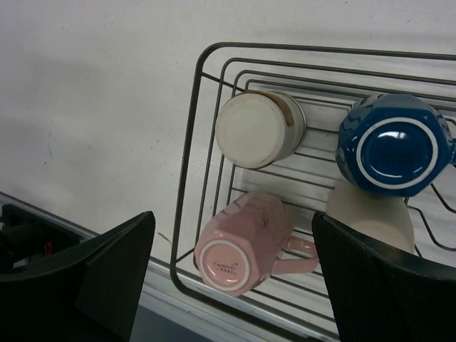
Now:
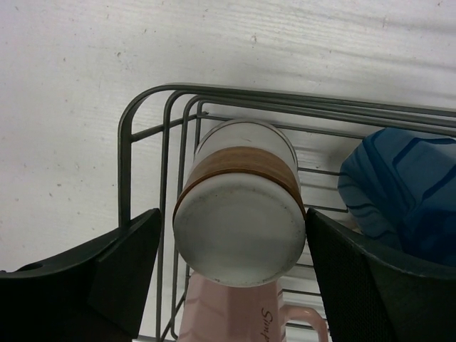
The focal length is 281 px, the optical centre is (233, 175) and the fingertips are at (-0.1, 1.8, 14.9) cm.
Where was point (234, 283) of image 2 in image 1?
[244, 163]
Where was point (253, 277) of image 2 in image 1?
[254, 157]
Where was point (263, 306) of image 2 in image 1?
[270, 213]
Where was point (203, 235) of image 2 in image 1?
[228, 128]
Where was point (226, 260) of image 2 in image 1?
[239, 145]
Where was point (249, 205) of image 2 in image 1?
[253, 108]
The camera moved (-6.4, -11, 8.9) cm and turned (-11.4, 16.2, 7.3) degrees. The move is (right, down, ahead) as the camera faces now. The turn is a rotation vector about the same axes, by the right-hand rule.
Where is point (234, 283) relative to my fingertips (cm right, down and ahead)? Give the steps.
Match in image 1: (244, 163)
Lens distortion: small
With the camera's turn undone = (244, 163) rotated by (11.4, -16.2, -7.3) degrees = (157, 108)
Disparity in y = 108 - 283 = -175 px
Pixels from centre = 108 - 175 = -67 px
Depth = (focal length · move down - pixels from centre · move ahead) / disparity = (281 · (-11) - (-67) · 8.9) / (-175) = (-3091 - (-596.3)) / (-175) = -2494.7 / (-175) = 14.3 cm
Right of the camera = (x - centre x) · depth / focal length = (234 - 233) · 14.3 / 281 = 0.1 cm
Down from the camera = (y - centre y) · depth / focal length = (283 - 175) · 14.3 / 281 = 5.5 cm
Offset = (right, down, depth) - fingertips = (0.1, 5.5, 14.3) - (-0.1, 1.8, 14.9) = (0.2, 3.7, -0.6) cm
Between the fingers? maybe
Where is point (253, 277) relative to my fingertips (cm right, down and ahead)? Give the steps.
Match in image 1: (254, 157)
Lens distortion: small
With the camera's turn undone = (254, 157) rotated by (11.4, -16.2, -7.3) degrees = (167, 101)
Disparity in y = 101 - 277 = -176 px
Pixels from centre = 101 - 175 = -74 px
Depth = (focal length · move down - pixels from centre · move ahead) / disparity = (281 · (-11) - (-74) · 8.9) / (-176) = (-3091 - (-658.6)) / (-176) = -2432.4 / (-176) = 13.8 cm
Right of the camera = (x - centre x) · depth / focal length = (253 - 233) · 13.8 / 281 = 1.0 cm
Down from the camera = (y - centre y) · depth / focal length = (277 - 175) · 13.8 / 281 = 5.0 cm
Offset = (right, down, depth) - fingertips = (1.0, 5.0, 13.8) - (-0.1, 1.8, 14.9) = (1.1, 3.2, -1.1) cm
Between the fingers? maybe
